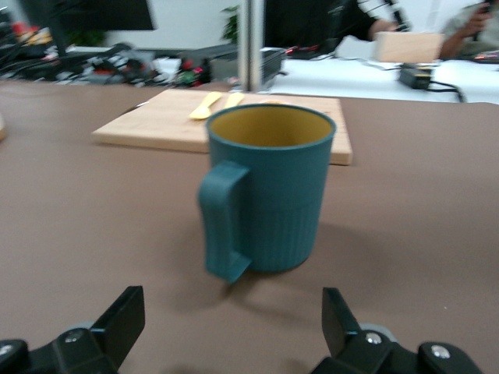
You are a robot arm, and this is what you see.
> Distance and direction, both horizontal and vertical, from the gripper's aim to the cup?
Right 17 millimeters and up 63 millimeters.
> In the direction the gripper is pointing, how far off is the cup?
12 millimeters.
